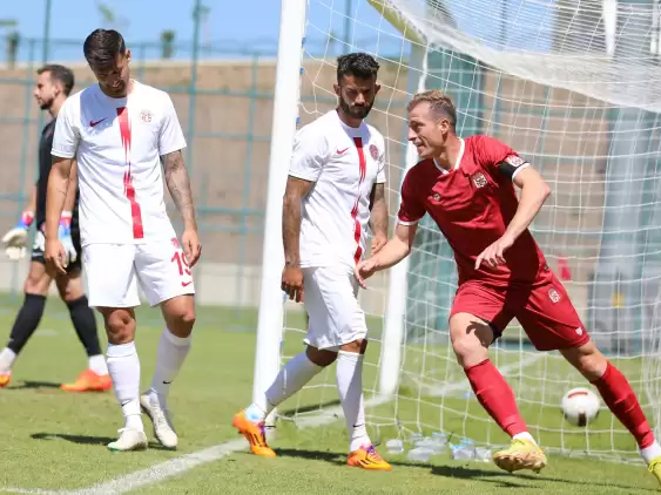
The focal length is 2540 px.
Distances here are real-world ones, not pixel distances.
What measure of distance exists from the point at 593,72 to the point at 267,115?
42603 millimetres

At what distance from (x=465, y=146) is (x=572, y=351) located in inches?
44.1

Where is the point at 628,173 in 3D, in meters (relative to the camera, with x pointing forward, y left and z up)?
(19.95, -2.34, 0.59)

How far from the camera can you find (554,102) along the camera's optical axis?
1876 cm

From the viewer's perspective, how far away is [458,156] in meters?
11.8

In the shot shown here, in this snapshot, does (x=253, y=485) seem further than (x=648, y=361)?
No

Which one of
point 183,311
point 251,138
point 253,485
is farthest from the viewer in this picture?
point 251,138

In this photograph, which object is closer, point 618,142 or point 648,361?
point 648,361

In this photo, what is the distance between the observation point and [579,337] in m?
11.9

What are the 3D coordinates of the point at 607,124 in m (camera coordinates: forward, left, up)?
(21.25, -2.32, 1.03)

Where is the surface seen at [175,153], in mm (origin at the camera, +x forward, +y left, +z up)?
(12632, 772, 471)

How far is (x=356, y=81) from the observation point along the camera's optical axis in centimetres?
1211

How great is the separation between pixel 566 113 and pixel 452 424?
4.16 meters

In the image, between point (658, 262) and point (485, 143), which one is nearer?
point (485, 143)

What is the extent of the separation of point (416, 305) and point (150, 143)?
9.62 meters

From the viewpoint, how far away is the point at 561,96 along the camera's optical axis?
20.2m

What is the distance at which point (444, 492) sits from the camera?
10.9 meters

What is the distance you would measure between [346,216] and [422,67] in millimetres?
6574

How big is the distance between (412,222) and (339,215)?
364 mm

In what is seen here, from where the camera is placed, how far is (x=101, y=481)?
1015cm

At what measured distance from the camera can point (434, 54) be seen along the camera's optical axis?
808 inches

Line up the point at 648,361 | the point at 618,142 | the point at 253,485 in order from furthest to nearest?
the point at 618,142
the point at 648,361
the point at 253,485

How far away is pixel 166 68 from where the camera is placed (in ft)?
192
